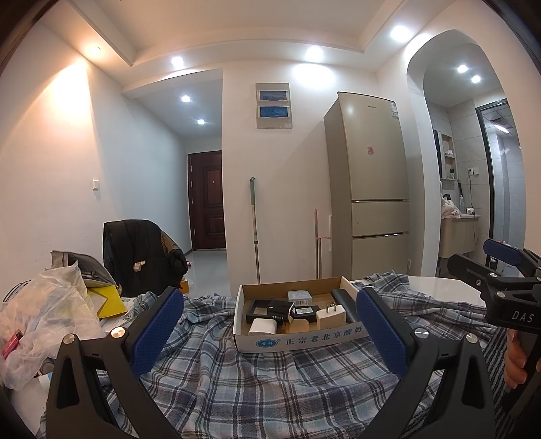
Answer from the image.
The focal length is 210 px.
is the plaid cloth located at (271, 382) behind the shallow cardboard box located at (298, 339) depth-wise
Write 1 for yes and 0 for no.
0
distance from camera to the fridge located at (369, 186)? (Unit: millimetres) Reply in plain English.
The fridge located at (369, 186) lies at roughly 1296 millimetres from the camera.
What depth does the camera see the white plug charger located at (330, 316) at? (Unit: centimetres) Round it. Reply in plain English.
The white plug charger located at (330, 316) has a depth from the camera of 29 centimetres.
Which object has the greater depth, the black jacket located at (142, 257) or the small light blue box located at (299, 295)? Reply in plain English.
Measured from the camera, the farther of the black jacket located at (142, 257) and the small light blue box located at (299, 295) is the black jacket.
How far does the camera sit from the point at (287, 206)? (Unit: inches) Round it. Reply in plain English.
Measured from the camera, the point at (287, 206) is 70 inches away.
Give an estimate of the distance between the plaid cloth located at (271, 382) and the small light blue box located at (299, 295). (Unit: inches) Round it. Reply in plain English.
The Euclidean distance from the plaid cloth located at (271, 382) to the small light blue box located at (299, 295) measures 9 inches.
